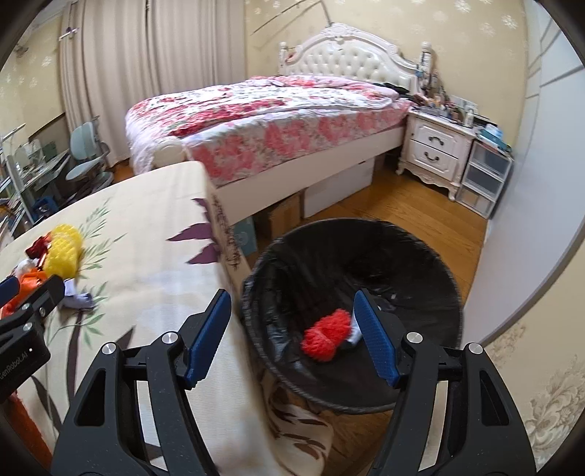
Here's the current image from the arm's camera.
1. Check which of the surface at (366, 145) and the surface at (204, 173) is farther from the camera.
the surface at (366, 145)
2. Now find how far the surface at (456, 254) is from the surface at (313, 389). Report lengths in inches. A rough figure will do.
49 inches
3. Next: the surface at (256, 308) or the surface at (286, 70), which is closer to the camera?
the surface at (256, 308)
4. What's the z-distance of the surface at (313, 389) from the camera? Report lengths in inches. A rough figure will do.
7 inches
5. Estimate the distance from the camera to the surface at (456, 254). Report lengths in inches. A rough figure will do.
41 inches
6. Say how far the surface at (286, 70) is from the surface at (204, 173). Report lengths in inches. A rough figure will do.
113 inches
